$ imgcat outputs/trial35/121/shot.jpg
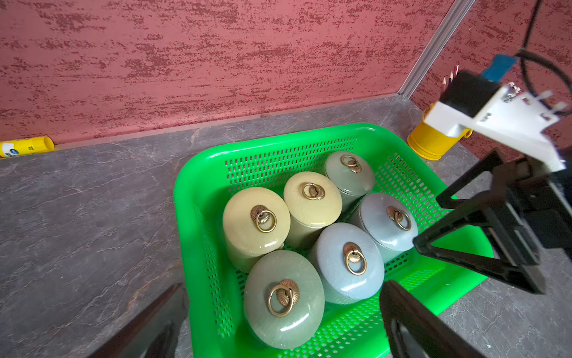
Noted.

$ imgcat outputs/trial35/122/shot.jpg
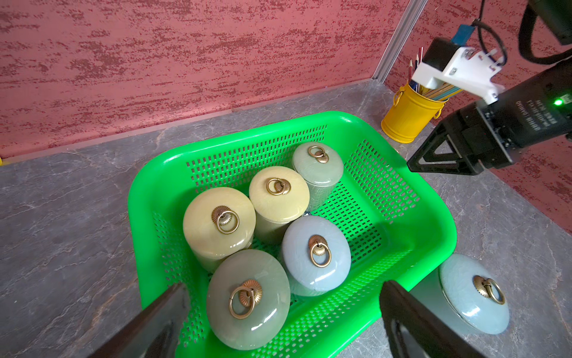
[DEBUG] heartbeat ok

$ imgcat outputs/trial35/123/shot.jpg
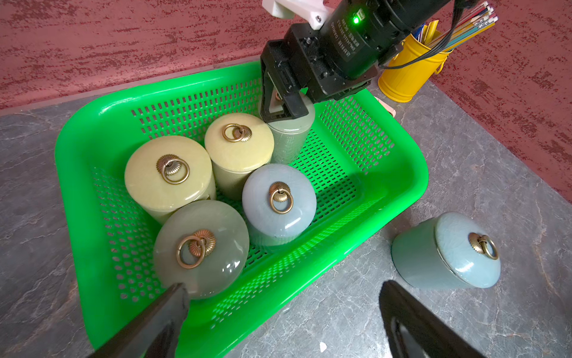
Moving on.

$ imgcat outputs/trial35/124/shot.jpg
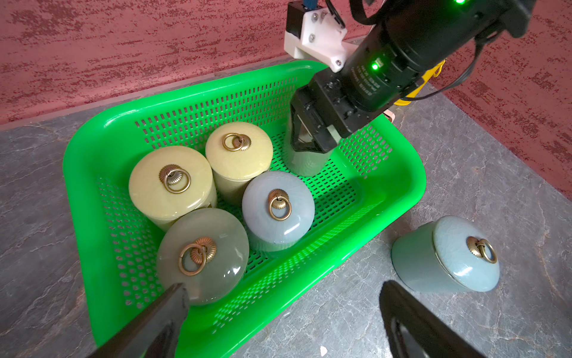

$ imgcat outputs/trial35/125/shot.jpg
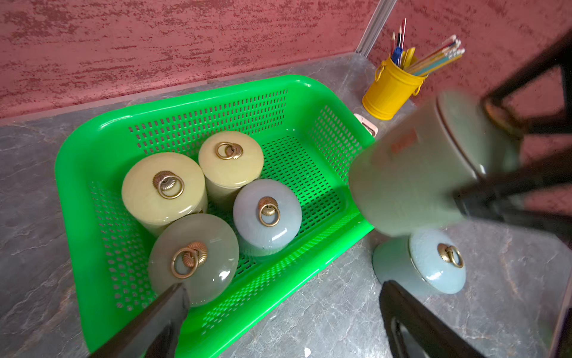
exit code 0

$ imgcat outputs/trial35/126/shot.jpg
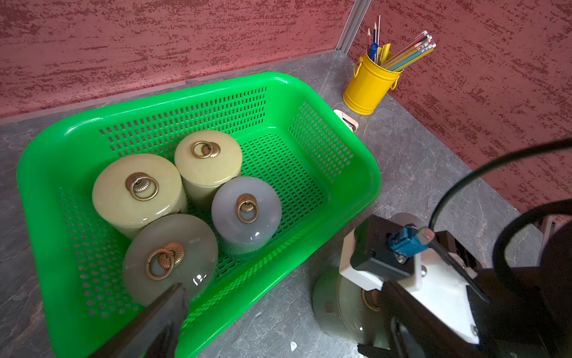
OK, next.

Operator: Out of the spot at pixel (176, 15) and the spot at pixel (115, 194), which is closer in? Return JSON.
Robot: {"value": "spot at pixel (115, 194)"}
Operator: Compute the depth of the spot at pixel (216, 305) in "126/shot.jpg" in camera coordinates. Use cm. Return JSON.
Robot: {"value_cm": 19.2}
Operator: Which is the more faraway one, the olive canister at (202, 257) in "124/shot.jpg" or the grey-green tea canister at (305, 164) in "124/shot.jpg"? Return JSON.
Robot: {"value": "grey-green tea canister"}
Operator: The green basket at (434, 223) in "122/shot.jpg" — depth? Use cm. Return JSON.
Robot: {"value_cm": 28.1}
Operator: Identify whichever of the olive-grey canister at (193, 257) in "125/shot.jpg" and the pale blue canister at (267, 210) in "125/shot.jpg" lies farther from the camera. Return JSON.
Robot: {"value": "pale blue canister"}
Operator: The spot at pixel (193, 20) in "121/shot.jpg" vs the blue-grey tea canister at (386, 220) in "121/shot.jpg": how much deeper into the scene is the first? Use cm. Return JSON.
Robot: {"value_cm": 6.2}
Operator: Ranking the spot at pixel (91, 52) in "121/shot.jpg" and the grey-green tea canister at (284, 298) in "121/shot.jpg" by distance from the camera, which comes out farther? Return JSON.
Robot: {"value": "spot at pixel (91, 52) in \"121/shot.jpg\""}
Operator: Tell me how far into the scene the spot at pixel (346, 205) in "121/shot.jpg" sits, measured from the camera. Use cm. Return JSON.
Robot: {"value_cm": 31.2}
